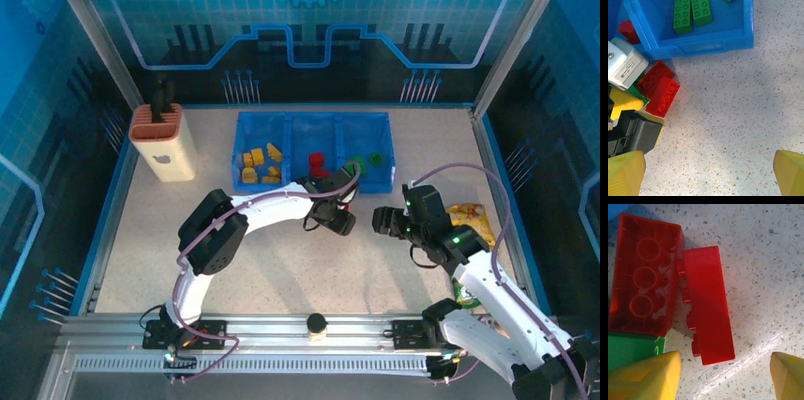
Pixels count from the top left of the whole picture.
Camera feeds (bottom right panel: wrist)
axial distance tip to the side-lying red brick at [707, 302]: 0.008 m
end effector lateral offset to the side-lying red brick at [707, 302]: left: 0.010 m
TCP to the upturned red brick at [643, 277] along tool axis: 0.017 m
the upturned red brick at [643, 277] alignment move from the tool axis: left: 0.046 m; up: 0.044 m
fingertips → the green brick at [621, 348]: 0.056 m
